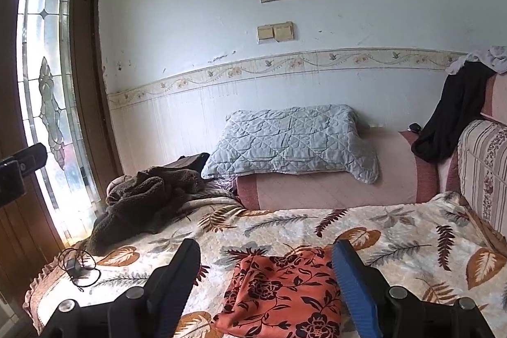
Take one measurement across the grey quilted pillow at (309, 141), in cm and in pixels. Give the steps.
Real span ≈ 57.8 cm
Endpoints: (220, 139), (370, 144)
Span in the image = √((370 − 220)² + (144 − 139)²) = 150 px
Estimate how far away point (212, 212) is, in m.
0.913
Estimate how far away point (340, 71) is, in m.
1.034
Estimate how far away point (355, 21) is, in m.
0.935
